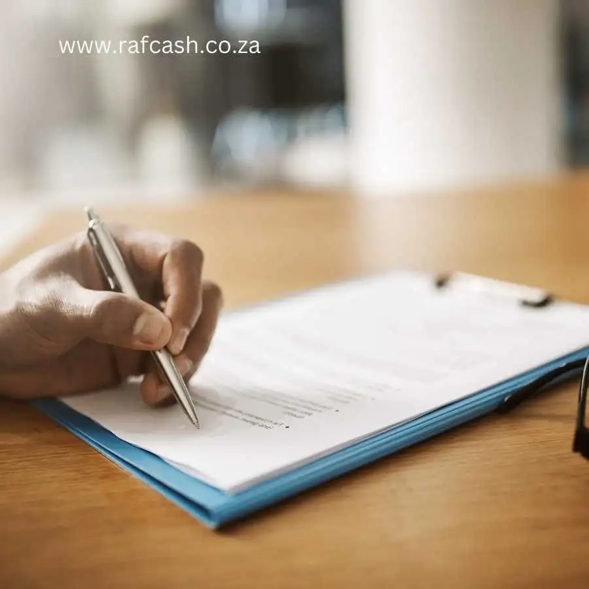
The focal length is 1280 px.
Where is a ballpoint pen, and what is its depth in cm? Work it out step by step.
Pixel: (127, 287)
Edge pixels: (84, 209), (196, 427)
Size in pixels = √((196 − 84)² + (427 − 209)²) = 245 px
Real size ≈ 14.5 cm
Depth = focal length × real size / size in pixels = 1280 × 14.5 / 245 = 75.8 cm
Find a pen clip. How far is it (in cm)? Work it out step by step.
Pixel: (102, 259)
Edge pixels: (88, 225), (115, 290)
Size in pixels = √((115 − 88)² + (290 − 225)²) = 70 px
Real size ≈ 4.2 cm
Depth = focal length × real size / size in pixels = 1280 × 4.2 / 70 = 76.8 cm
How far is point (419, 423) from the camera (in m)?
0.68
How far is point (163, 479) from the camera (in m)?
0.64
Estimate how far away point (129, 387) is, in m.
0.77
